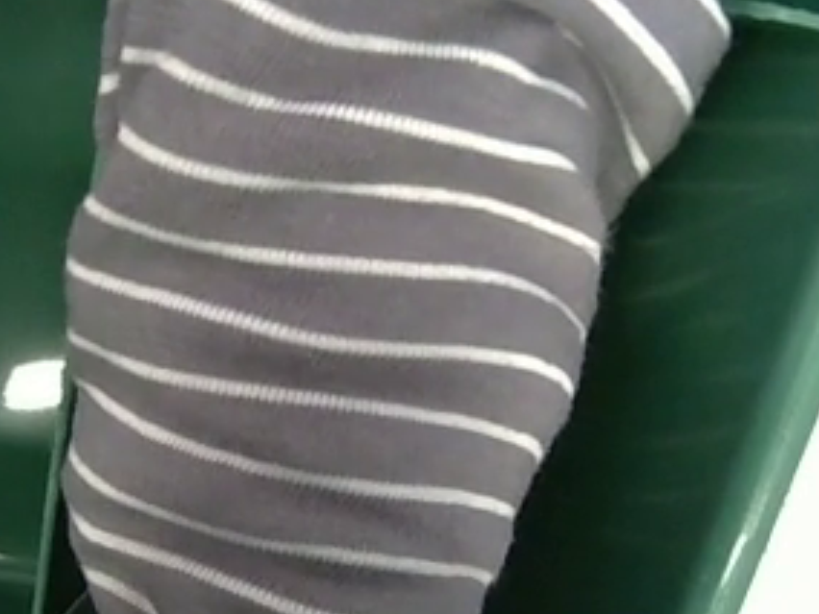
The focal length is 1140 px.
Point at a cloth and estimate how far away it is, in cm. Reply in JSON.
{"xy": [416, 27], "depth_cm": 9.0}
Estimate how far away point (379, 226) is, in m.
0.09
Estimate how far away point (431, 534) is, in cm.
9.7
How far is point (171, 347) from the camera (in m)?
0.09
